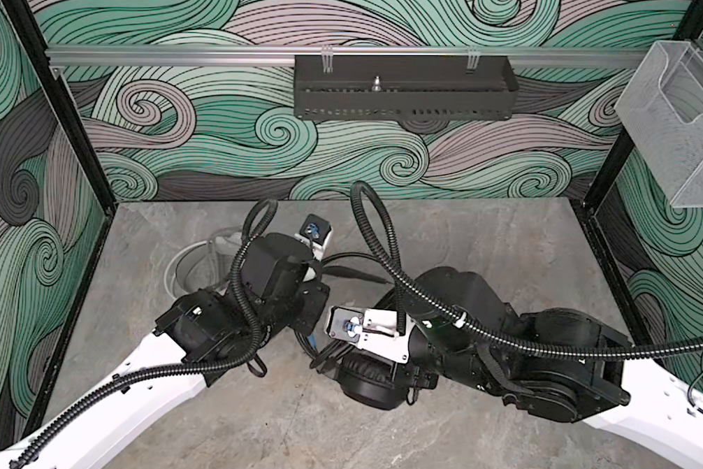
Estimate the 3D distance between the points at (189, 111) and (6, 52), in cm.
34.1
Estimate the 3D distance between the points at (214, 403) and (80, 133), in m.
0.656
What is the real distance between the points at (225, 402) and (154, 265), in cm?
37.1
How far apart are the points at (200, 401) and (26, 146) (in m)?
0.578
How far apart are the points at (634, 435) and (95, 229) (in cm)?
117.3
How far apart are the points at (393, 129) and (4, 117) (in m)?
0.768
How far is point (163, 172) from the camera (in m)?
1.215
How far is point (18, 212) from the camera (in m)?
0.934
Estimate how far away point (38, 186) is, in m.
0.995
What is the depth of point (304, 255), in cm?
53.9
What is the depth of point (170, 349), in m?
0.475
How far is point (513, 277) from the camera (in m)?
1.115
